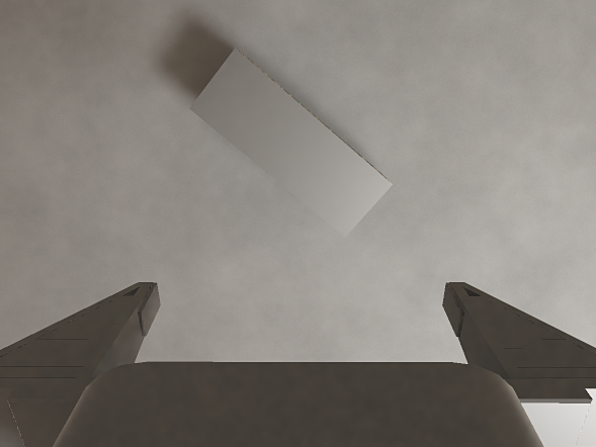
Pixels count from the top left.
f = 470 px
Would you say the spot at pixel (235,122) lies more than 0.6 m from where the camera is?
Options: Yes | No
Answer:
No
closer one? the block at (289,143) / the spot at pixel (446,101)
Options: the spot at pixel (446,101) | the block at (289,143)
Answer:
the block at (289,143)
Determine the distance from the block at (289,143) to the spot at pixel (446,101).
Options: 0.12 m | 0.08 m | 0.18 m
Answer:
0.12 m
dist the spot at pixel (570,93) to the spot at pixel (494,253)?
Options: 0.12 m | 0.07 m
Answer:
0.12 m
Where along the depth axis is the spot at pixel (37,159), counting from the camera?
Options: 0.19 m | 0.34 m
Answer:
0.34 m
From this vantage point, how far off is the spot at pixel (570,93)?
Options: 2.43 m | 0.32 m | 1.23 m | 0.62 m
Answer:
0.32 m
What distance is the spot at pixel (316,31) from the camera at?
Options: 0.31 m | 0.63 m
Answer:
0.31 m
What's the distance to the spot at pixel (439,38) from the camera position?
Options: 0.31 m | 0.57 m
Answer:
0.31 m
